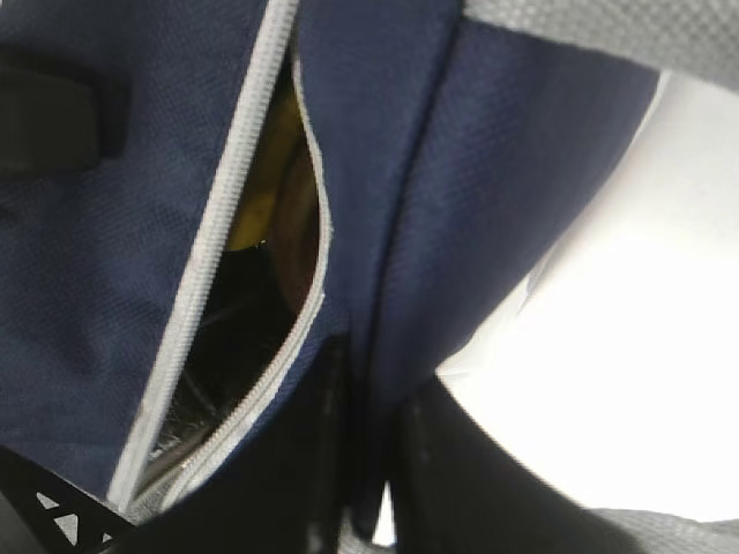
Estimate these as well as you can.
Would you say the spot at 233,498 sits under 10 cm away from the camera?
yes
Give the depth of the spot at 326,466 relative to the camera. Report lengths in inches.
Somewhere near 2.9 in.
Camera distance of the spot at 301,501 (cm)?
That's 6.5 cm.
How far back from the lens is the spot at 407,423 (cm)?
It's roughly 8.5 cm from the lens.
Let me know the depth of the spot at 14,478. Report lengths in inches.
Looks like 20.5 in.
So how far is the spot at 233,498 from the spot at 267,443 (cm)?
Roughly 1.3 cm.
